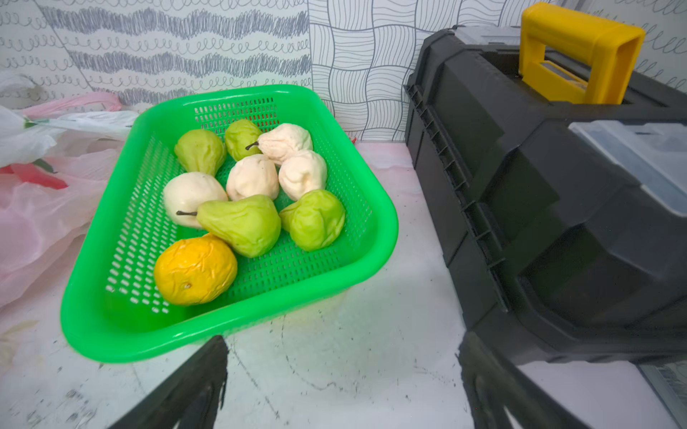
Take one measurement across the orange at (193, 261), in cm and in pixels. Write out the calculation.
Physical span ≈ 6.0 cm
Edge pixels: (188, 239), (204, 303)
Span in pixels = sqrt((204 - 188)^2 + (303 - 239)^2) = 66 px
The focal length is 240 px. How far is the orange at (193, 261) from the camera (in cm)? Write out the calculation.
Distance from the camera = focal length * physical span / span in pixels = 240 * 6.0 / 66 = 21.8 cm
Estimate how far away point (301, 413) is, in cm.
20.2
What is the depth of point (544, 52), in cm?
25.7
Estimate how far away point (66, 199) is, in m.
0.26
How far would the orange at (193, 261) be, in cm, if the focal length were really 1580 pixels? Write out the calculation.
Distance from the camera = focal length * physical span / span in pixels = 1580 * 6.0 / 66 = 143.6 cm
